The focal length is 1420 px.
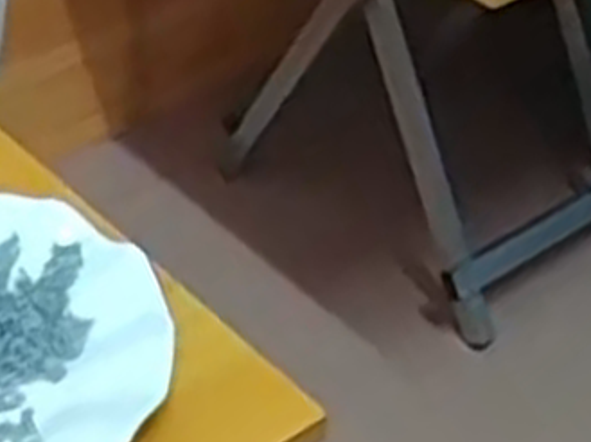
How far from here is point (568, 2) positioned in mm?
1277

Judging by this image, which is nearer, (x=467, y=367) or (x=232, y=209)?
(x=467, y=367)

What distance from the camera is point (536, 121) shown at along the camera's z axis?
1.337m

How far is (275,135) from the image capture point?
1.335 metres

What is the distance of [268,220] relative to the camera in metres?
1.385

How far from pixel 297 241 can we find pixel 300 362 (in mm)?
114

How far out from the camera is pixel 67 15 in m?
1.347

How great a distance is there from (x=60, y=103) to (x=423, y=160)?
1.253 feet

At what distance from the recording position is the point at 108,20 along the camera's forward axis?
55.79 inches

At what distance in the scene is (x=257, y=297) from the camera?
1.345 metres

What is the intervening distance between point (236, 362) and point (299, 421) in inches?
1.41

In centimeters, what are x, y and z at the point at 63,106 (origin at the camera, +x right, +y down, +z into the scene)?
(-22.1, -11.0, 137.5)

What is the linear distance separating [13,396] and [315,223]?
0.806m

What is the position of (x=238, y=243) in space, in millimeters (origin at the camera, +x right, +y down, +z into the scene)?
(-53, 21, 1346)

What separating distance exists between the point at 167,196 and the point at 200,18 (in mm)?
182

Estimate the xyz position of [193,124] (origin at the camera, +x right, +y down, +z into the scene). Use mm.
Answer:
(-102, -96, 1423)

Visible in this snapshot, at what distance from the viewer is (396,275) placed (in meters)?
1.285

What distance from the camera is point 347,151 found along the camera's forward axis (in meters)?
1.263

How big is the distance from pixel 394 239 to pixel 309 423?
731mm

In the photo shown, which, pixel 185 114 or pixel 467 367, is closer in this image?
pixel 467 367
